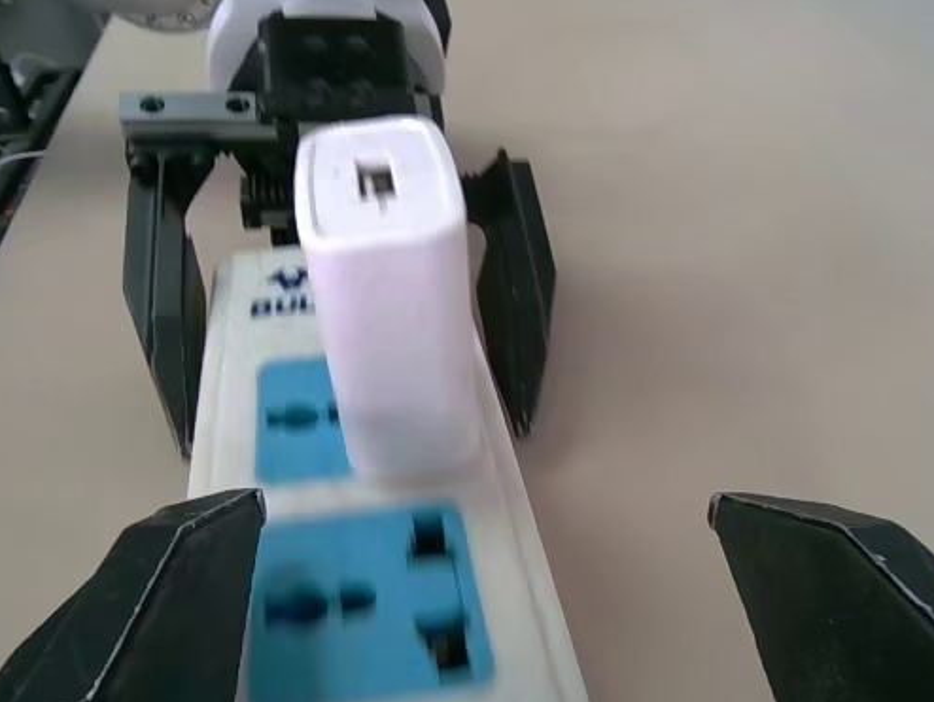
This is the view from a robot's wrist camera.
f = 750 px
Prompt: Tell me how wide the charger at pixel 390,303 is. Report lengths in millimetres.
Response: 23 mm

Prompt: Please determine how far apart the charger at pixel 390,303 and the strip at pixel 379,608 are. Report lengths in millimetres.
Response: 45 mm

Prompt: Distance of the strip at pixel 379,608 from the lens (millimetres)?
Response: 113 mm

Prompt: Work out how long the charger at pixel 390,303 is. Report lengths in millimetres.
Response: 61 mm

